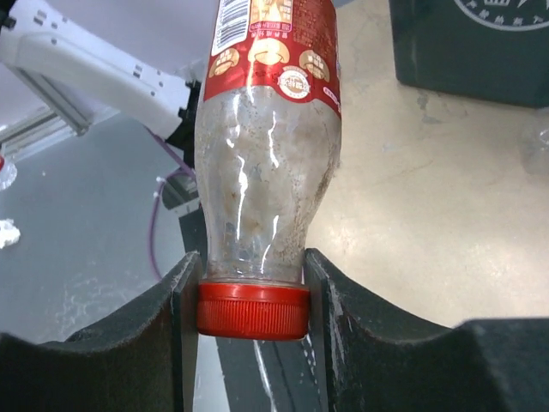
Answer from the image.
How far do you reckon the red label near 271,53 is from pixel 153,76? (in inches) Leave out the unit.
13.5
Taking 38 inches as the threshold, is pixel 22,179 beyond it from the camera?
No
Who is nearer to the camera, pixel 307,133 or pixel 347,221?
pixel 307,133
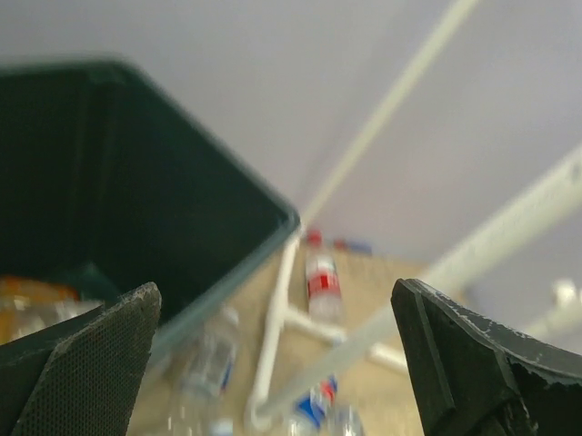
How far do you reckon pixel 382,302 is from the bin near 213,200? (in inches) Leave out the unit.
21.7
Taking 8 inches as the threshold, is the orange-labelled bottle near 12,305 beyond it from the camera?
Yes
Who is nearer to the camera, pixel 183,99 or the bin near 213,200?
bin near 213,200
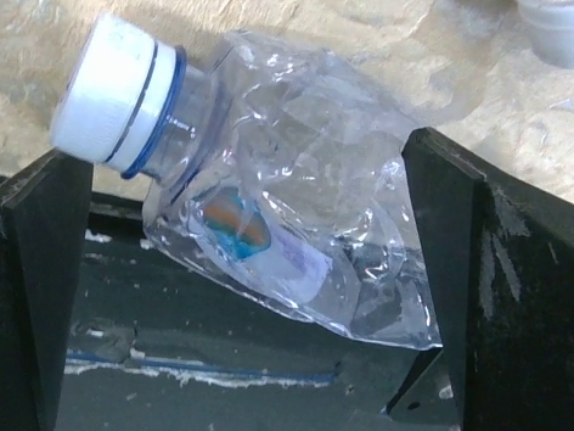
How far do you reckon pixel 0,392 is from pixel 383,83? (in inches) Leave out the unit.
5.0
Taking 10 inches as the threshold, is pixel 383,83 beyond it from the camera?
No
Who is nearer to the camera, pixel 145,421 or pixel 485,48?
pixel 485,48
